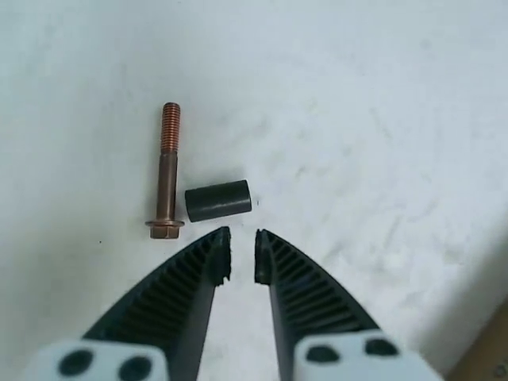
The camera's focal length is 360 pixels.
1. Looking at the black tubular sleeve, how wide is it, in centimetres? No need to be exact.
2 centimeters.
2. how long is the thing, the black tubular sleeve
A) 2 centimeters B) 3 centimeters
B)
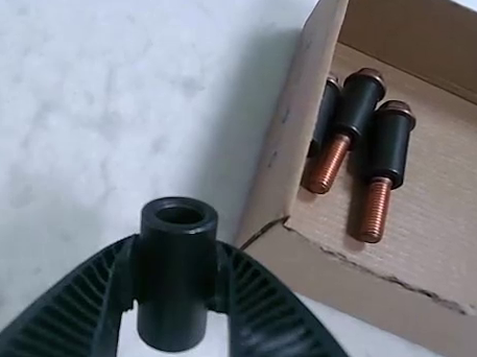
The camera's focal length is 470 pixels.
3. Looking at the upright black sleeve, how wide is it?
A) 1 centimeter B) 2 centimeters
B)
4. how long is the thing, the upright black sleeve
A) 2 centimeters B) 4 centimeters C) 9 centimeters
B)
